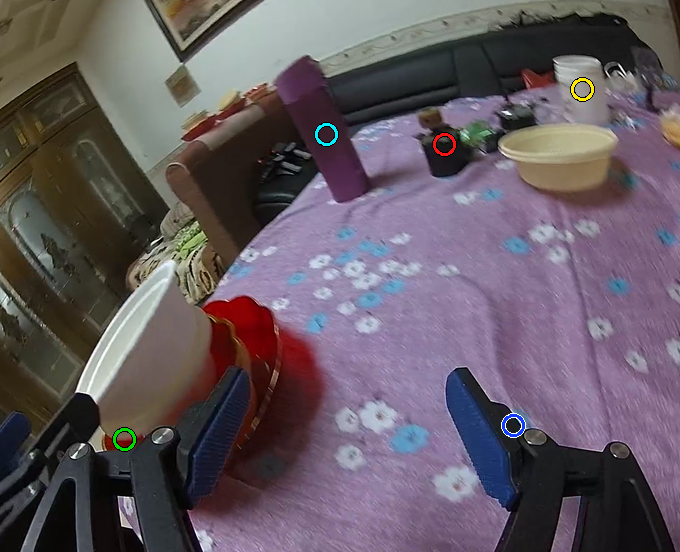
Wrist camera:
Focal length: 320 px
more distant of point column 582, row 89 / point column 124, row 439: Point column 582, row 89
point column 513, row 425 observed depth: 7.4 cm
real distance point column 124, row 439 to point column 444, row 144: 45.7 cm
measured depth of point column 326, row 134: 41.9 cm
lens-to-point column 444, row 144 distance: 37.9 cm
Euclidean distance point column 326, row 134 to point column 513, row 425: 42.7 cm
